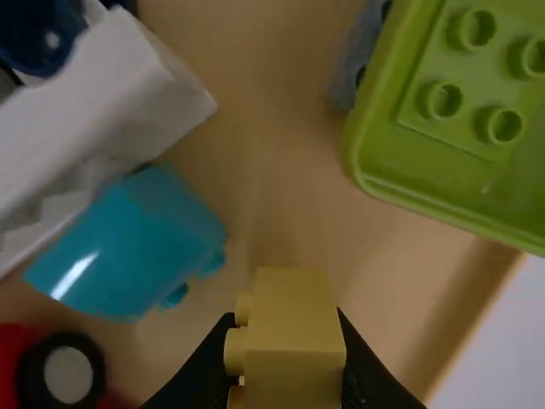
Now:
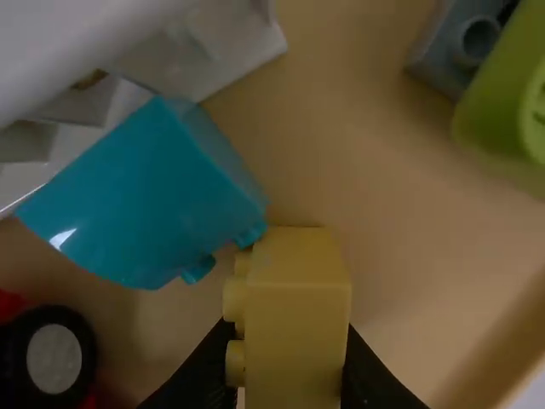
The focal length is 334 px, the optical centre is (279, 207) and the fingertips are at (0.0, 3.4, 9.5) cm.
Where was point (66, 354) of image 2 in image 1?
[78, 370]
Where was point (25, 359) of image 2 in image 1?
[43, 377]
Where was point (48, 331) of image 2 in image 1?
[61, 353]
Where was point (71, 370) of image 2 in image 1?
[84, 383]
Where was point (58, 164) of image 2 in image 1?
[49, 224]
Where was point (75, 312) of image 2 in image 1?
[81, 335]
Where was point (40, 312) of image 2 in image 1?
[52, 338]
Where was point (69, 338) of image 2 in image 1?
[79, 357]
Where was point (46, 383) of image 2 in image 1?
[63, 396]
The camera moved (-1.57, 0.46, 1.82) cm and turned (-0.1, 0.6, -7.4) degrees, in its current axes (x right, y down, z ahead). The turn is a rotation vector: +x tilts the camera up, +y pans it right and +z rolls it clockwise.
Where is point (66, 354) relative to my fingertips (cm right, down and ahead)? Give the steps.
Match in image 1: (78, 370)
Lens distortion: small, but the point shifts too little to triangulate reliably
Depth ~ 8.7 cm
Right of the camera = (x - centre x) * depth / focal length = (66 - 279) * 8.7 / 334 = -5.5 cm
Down from the camera = (y - centre y) * depth / focal length = (354 - 207) * 8.7 / 334 = 3.8 cm
From the fingertips = (right, down, depth) - fingertips = (-5.5, 3.8, 8.7) - (0.0, 3.4, 9.5) = (-5.5, 0.4, -0.8) cm
Between the fingers? no
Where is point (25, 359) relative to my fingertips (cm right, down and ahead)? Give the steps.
Match in image 1: (43, 377)
Lens distortion: small, but the point shifts too little to triangulate reliably
Depth ~ 7.7 cm
Right of the camera = (x - centre x) * depth / focal length = (25 - 279) * 7.7 / 334 = -5.9 cm
Down from the camera = (y - centre y) * depth / focal length = (359 - 207) * 7.7 / 334 = 3.5 cm
From the fingertips = (right, down, depth) - fingertips = (-5.9, 3.5, 7.7) - (0.0, 3.4, 9.5) = (-5.9, 0.1, -1.8) cm
Between the fingers? no
